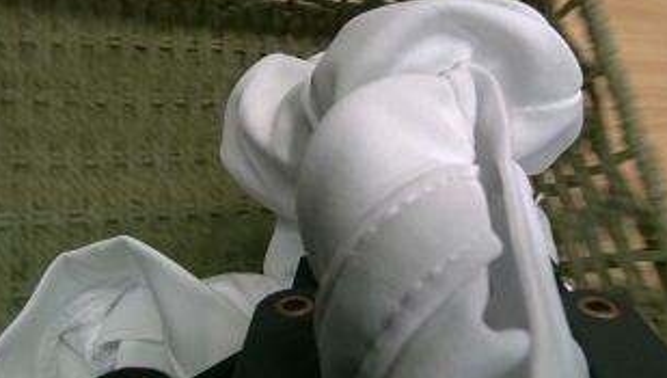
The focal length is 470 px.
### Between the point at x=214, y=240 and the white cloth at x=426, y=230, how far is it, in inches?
around 6.0 inches

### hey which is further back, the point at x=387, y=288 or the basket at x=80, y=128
the basket at x=80, y=128

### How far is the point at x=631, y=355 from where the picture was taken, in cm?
around 6.4 centimeters

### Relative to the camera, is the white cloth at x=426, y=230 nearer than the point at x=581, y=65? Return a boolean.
true

